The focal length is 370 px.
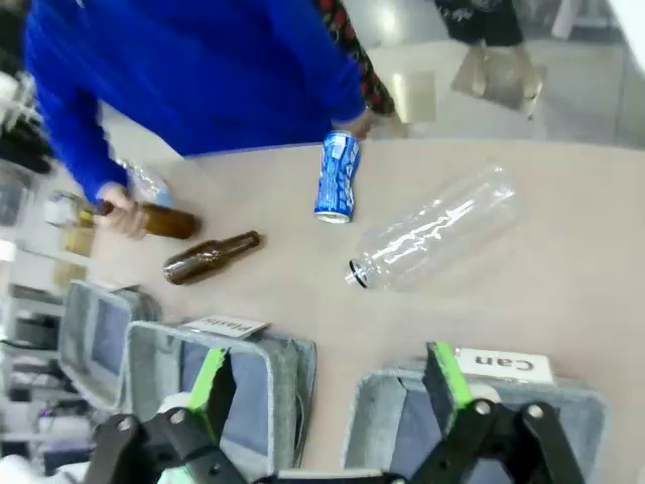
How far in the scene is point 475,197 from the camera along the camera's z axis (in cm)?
44.7

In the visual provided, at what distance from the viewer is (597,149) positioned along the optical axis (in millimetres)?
379

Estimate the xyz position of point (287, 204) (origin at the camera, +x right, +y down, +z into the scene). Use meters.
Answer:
(-0.056, -0.072, 0.581)

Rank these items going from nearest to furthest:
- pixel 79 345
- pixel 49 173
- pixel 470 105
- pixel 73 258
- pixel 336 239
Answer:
pixel 336 239
pixel 79 345
pixel 470 105
pixel 73 258
pixel 49 173

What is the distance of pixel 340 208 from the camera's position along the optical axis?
488mm

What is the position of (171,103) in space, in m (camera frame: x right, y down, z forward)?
(-0.269, -0.259, 0.574)

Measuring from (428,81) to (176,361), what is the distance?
149.4 centimetres

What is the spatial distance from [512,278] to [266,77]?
0.507 m

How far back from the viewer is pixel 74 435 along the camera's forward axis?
69.02 inches

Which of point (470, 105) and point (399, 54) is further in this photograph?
point (399, 54)

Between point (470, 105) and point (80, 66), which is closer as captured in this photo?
point (80, 66)

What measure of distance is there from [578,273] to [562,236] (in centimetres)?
5.1

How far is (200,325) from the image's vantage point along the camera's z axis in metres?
0.519

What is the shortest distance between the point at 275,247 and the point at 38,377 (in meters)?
2.309

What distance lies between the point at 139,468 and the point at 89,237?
272.7 centimetres

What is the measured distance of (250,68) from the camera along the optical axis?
55.7 centimetres

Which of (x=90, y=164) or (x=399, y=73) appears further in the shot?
(x=399, y=73)

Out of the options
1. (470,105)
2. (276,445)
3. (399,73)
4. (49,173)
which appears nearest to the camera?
(276,445)

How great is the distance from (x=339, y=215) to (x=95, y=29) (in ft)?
1.601

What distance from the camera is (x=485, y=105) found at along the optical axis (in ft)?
4.374

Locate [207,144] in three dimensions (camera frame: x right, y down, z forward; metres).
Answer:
(-0.240, -0.217, 0.709)

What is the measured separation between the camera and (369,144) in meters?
0.541

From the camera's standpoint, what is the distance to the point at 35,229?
302.6 cm
